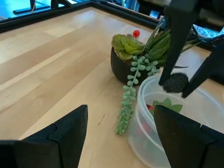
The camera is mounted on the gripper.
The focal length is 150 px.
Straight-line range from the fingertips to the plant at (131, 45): 7.5 inches.
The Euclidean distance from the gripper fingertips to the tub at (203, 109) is 5.8 inches.
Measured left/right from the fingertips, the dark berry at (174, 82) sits 2.6 inches to the right.
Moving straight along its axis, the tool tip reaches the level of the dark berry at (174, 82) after 2.3 inches.
